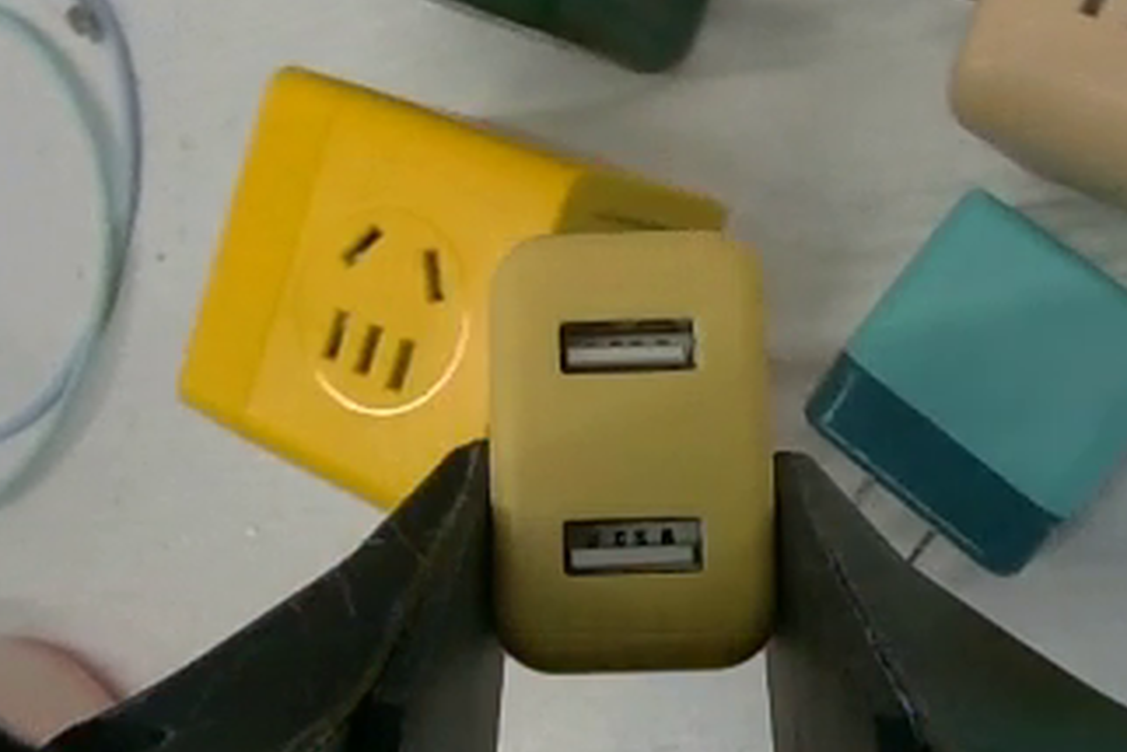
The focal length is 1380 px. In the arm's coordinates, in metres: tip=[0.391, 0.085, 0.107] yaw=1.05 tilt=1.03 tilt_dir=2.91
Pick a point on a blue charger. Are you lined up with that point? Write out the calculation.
Blue charger: pixel (1009, 369)
Where the gripper would land if it went straight down: (883, 470)
Gap right in the picture ≈ 0.027 m
Gap up in the picture ≈ 0.015 m
Picture right, in the arm's axes = (cos(yaw), sin(yaw)) = (cos(1.05), sin(1.05)) = (0.498, 0.867)
Picture up, in the arm's axes = (-sin(yaw), cos(yaw)) = (-0.867, 0.498)
Move = gap right × picture right + gap up × picture up = 0.027 × (0.498, 0.867) + 0.015 × (-0.867, 0.498) = (0.000, 0.031) m
New position = tip + move = (0.391, 0.085) + (0.000, 0.031) = (0.391, 0.116) m
Distance to move = √(0.000² + 0.031²) = 0.031 m
Lined up (within 0.02 m)? 0.031 ≥ 0.02, so no
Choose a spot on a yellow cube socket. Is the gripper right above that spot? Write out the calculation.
Yellow cube socket: pixel (628, 334)
Where the gripper would land if it went straight down: (883, 470)
Gap right in the picture ≈ 0.011 m, ignoring height (the point only appears left of the landing spot because of the viewpoint)
Gap up in the picture ≈ 0.015 m
Picture right, in the arm's axes = (cos(yaw), sin(yaw)) = (cos(1.05), sin(1.05)) = (0.498, 0.867)
Picture up, in the arm's axes = (-sin(yaw), cos(yaw)) = (-0.867, 0.498)
Move = gap right × picture right + gap up × picture up = 0.011 × (0.498, 0.867) + 0.015 × (-0.867, 0.498) = (-0.008, 0.017) m
New position = tip + move = (0.391, 0.085) + (-0.008, 0.017) = (0.383, 0.102) m
Distance to move = √((-0.008)² + 0.017²) = 0.019 m
Lined up (within 0.02 m)? 0.019 < 0.02, so yes
